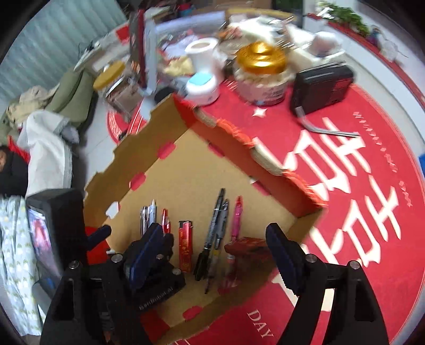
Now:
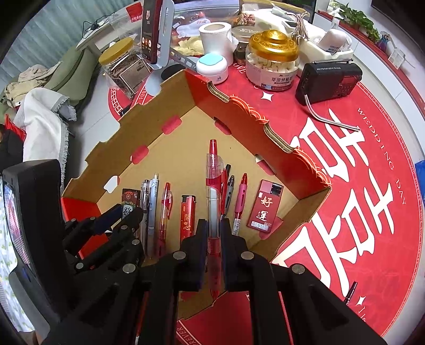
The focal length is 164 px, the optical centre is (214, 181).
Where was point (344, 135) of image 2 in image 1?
[342, 144]
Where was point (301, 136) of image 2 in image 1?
[296, 151]
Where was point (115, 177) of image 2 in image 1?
[116, 203]
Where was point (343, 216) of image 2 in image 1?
[344, 229]
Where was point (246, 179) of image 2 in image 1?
[241, 201]
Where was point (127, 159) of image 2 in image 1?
[126, 186]
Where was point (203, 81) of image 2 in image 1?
[189, 107]
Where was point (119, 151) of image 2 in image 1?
[117, 179]
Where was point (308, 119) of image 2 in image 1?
[303, 131]
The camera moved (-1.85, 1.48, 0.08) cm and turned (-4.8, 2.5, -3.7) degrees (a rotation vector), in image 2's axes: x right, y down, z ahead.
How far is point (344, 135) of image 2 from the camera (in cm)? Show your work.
Match in image 1: (342, 144)
Lens distortion: too large to triangulate
Depth ~ 22.8 cm
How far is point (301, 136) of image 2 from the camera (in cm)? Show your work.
Match in image 1: (296, 151)
Lens distortion: too large to triangulate
Depth ~ 24.1 cm
